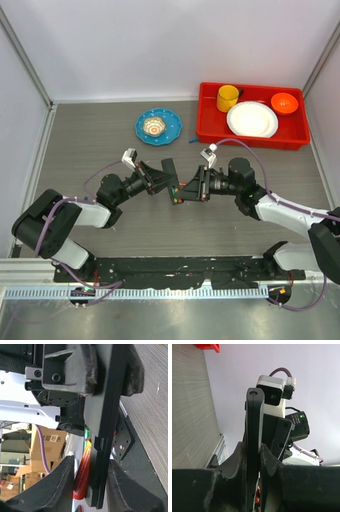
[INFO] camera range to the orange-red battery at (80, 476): 5.3 inches.
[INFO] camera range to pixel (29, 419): 17.1 inches.
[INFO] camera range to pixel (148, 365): 16.5 inches.
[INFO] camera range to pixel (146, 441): 15.7 inches.
